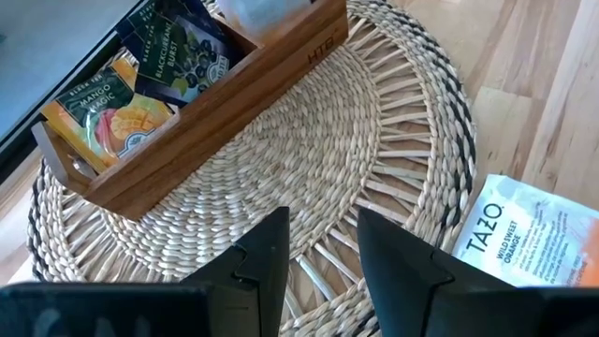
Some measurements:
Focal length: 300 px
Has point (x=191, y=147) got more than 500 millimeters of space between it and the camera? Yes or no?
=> no
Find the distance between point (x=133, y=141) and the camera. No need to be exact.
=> 213 millimeters
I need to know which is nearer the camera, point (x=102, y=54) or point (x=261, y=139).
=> point (x=261, y=139)
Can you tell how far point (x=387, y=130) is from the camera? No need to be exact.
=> 228 millimeters
